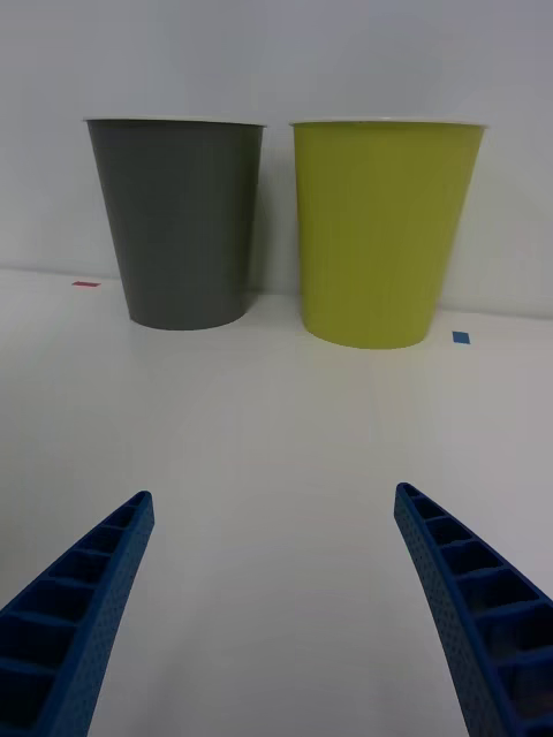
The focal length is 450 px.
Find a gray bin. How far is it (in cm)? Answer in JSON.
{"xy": [180, 223], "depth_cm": 48.9}
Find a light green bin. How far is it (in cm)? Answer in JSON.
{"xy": [381, 232], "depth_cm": 45.1}
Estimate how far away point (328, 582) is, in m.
0.24
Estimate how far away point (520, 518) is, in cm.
28.6
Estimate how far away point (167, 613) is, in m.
0.22
